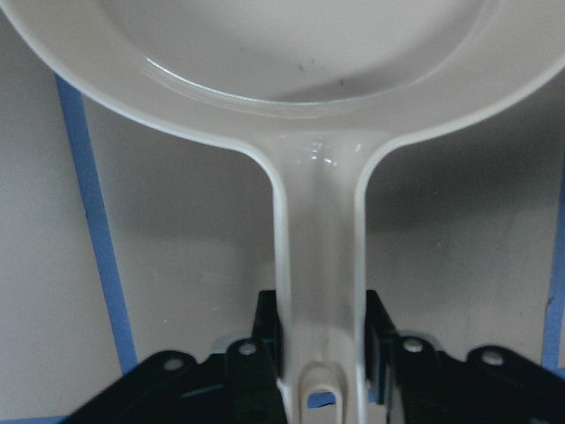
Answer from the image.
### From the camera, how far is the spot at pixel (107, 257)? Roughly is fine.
Around 0.21 m.

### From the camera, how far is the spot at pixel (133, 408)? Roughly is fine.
Around 0.09 m.

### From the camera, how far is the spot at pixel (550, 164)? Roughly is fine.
Around 0.21 m.

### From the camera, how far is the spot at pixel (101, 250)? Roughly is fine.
Around 0.21 m.

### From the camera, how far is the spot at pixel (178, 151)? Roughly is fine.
Around 0.20 m.

